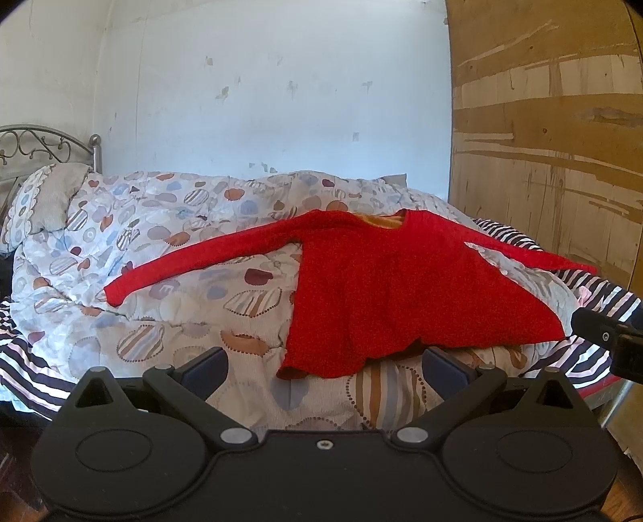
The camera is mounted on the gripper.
- camera depth of point 416,76: 1.48 meters.
- depth of point 127,151: 1.51 meters.
- distance point 302,129 to point 311,319: 1.52 meters.
- d(point 562,220, point 337,207): 0.83 meters.
- point 311,319 depth estimate: 0.36 meters.
- point 326,145 to point 337,207 depth separation: 0.81 meters.
- point 562,220 depth value: 0.83 meters.
- point 302,129 z-depth: 1.58 meters.
